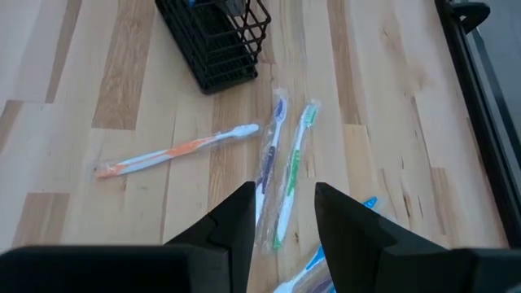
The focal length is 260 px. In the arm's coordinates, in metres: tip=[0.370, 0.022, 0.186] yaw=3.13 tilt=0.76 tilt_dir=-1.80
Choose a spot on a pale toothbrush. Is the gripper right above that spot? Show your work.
Pale toothbrush: pixel (281, 109)
Going straight down, the gripper lands at: (233, 228)
Error right in the picture ≈ 0.053 m
Error up in the picture ≈ 0.149 m
Picture right, in the arm's axes = (cos(yaw), sin(yaw)) = (cos(3.13), sin(3.13)) = (-1.000, 0.012)
Picture up, in the arm's axes = (-sin(yaw), cos(yaw)) = (-0.012, -1.000)
Move = error right × picture right + error up × picture up = 0.053 × (-1.000, 0.012) + 0.149 × (-0.012, -1.000) = (-0.055, -0.148) m
Target = tip + move = (0.370, 0.022) + (-0.055, -0.148) = (0.315, -0.126) m
Distance to move = √((-0.055)² + (-0.148)²) = 0.158 m
Lined up (within 0.02 m)? 0.158 ≥ 0.02, so no
